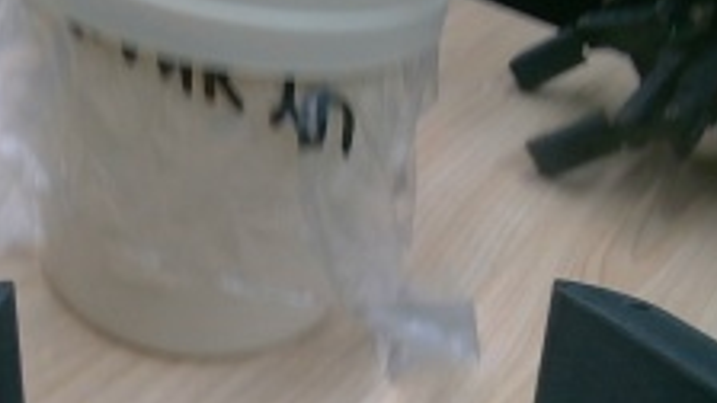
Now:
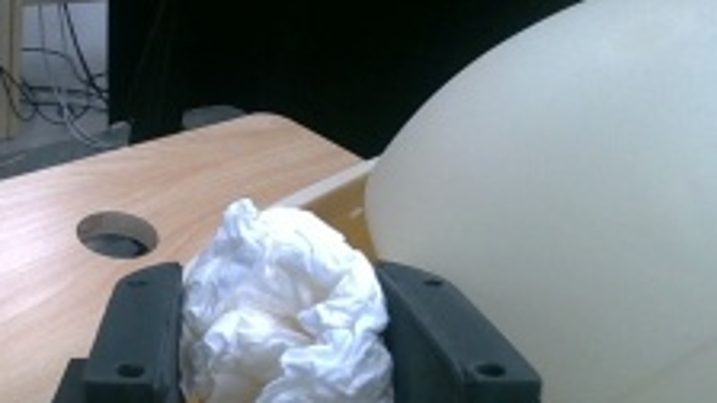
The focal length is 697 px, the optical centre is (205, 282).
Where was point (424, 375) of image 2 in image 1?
on the gripper
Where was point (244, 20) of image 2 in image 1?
out of view
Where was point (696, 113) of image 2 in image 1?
out of view
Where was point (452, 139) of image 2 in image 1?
out of view
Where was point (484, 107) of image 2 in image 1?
out of view
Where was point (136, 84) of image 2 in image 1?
out of view
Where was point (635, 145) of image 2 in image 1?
out of view
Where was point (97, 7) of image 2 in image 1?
out of view
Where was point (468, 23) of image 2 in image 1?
out of view
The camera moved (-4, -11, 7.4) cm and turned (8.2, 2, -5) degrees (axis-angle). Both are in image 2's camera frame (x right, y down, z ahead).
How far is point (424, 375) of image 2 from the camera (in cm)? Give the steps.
Match in image 1: it moves with the camera, so can't triangulate
Depth ≈ 8.1 cm
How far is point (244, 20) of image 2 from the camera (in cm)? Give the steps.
Match in image 1: out of view, so can't triangulate
Depth ≈ 141.7 cm
